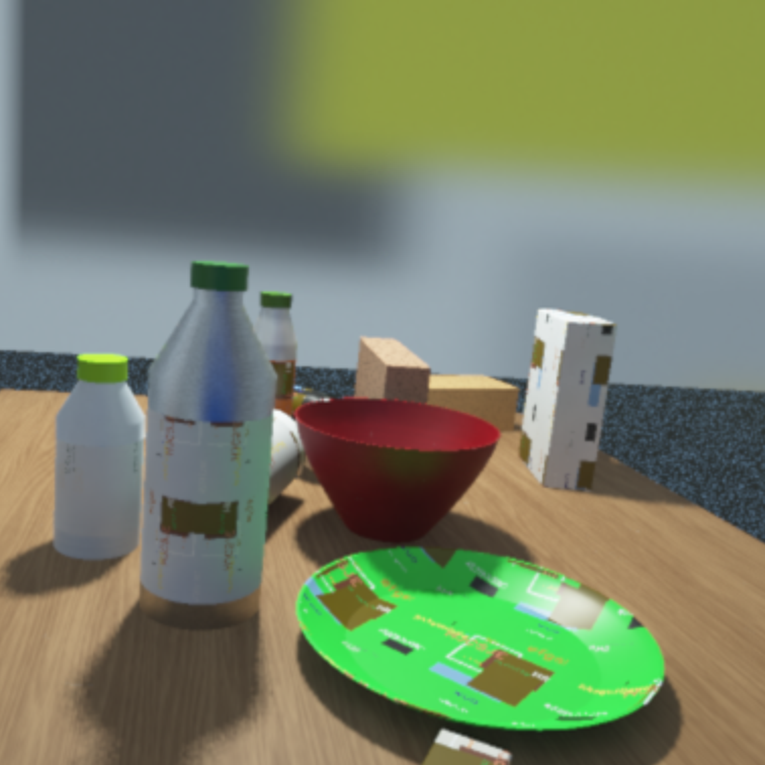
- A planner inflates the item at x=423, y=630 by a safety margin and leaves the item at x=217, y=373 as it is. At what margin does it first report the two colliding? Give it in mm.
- About 24 mm.
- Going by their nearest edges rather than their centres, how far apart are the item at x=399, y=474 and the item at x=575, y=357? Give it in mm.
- About 127 mm.
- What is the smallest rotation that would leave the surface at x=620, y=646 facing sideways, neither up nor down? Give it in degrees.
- About 60°.
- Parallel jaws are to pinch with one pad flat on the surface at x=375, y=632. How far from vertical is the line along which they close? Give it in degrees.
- About 0°.
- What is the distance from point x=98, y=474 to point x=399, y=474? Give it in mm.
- About 187 mm.
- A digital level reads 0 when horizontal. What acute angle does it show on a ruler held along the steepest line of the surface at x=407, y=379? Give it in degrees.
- About 90°.
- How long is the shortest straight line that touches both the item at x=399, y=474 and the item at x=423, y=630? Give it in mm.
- About 30 mm.
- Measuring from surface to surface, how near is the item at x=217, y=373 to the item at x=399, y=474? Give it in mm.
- About 73 mm.
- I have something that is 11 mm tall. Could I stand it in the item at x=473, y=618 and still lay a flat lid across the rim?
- Yes.
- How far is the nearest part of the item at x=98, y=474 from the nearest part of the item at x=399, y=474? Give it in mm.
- About 105 mm.
